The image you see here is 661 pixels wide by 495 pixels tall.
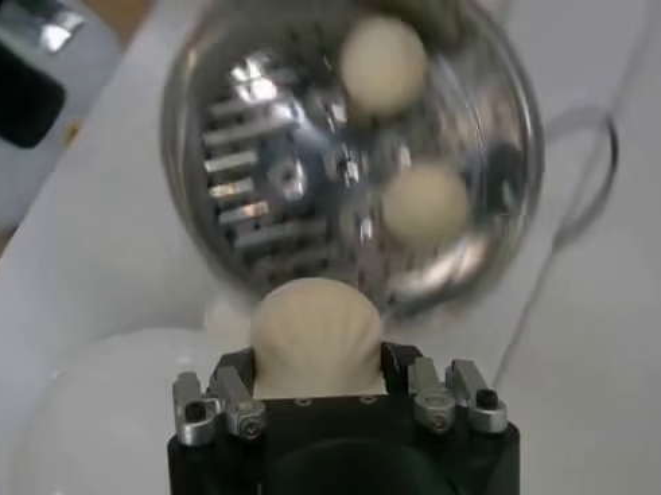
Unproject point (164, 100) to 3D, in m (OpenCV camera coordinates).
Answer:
(-0.113, -0.100, 0.295)

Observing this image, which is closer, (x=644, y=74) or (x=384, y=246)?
(x=384, y=246)

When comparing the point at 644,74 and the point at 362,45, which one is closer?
the point at 362,45

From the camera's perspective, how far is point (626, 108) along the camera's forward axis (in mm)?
642

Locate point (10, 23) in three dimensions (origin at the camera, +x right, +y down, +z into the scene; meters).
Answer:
(-0.722, -0.506, 0.948)

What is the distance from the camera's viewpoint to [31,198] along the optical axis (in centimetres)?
90.5

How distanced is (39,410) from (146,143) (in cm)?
31.8

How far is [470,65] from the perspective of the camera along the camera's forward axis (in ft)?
1.28

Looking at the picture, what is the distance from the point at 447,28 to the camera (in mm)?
383

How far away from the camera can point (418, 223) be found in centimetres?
37.0

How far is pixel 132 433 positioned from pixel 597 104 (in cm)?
72.6

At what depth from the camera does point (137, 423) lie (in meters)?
0.47

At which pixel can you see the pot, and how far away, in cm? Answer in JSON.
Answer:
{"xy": [268, 162], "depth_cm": 38.6}

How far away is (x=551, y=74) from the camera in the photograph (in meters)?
0.62

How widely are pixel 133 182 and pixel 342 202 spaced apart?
0.862ft

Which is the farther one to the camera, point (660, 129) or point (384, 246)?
point (660, 129)

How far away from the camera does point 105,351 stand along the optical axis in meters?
0.46

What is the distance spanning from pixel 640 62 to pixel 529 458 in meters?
0.56
